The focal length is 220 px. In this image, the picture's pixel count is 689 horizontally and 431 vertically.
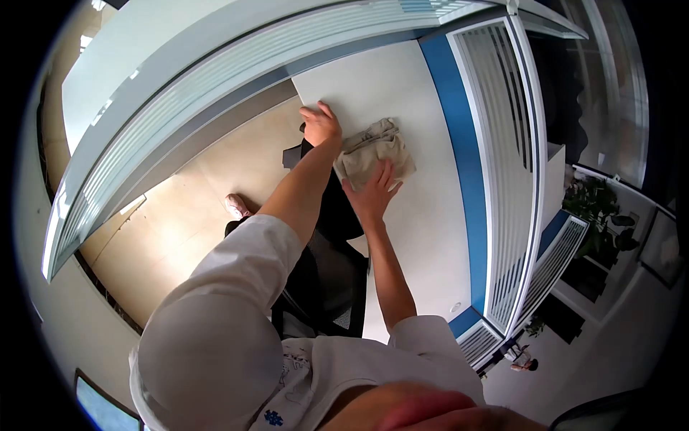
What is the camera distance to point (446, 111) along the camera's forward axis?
640mm

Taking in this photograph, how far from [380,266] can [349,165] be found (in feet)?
0.90

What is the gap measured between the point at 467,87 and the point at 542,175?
12.22 inches

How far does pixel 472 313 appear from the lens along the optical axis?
1.12 metres

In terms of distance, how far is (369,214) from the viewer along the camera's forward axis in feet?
1.79

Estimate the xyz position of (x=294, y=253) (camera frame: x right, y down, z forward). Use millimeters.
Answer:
(-69, 52, 233)

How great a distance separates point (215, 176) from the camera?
111.7 cm

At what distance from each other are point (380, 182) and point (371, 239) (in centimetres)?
15.4

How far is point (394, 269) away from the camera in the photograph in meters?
0.50

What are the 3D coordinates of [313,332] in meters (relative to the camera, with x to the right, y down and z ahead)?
(-0.126, 0.365, 0.555)

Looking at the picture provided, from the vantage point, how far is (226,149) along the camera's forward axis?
104.8 centimetres

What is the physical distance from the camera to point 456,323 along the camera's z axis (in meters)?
1.07

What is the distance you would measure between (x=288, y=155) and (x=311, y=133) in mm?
292

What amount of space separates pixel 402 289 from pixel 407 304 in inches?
1.44

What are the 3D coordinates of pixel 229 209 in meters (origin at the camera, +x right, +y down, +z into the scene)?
(-0.789, 0.021, 1.196)

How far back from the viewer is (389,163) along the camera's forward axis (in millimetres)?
596

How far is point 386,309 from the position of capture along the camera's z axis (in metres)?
0.47
